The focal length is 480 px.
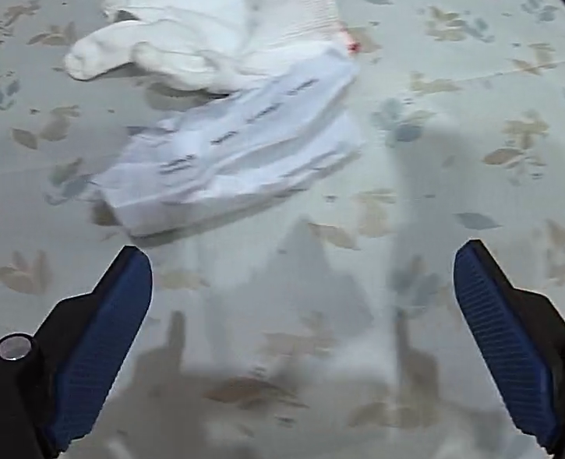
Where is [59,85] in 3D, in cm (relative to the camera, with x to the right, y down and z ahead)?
(-12.4, -7.4, 23.6)

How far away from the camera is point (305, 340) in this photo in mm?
182

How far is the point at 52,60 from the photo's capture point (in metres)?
0.243

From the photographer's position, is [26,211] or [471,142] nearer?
[26,211]

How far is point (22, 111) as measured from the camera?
0.227m

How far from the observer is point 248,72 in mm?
212

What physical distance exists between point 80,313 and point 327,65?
140 mm

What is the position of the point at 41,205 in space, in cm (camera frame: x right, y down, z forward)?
(-11.1, -0.6, 20.3)

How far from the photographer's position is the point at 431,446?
0.538 feet

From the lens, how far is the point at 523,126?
22.9cm

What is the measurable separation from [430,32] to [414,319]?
6.75 inches

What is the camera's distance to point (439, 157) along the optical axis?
0.719 ft

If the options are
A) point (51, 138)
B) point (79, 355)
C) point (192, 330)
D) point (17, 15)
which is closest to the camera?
point (79, 355)

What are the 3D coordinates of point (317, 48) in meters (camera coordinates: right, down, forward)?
(0.017, -0.088, 0.222)

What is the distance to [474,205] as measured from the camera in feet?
0.685

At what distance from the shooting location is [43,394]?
7.3cm

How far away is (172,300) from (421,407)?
0.104 m

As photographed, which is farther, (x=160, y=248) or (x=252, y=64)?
(x=252, y=64)

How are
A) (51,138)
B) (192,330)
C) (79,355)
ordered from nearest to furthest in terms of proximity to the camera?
(79,355) → (192,330) → (51,138)

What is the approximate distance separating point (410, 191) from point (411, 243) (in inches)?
1.02

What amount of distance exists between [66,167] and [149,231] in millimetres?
65

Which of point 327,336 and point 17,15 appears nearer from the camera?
point 327,336

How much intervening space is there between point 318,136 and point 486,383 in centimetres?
12.4
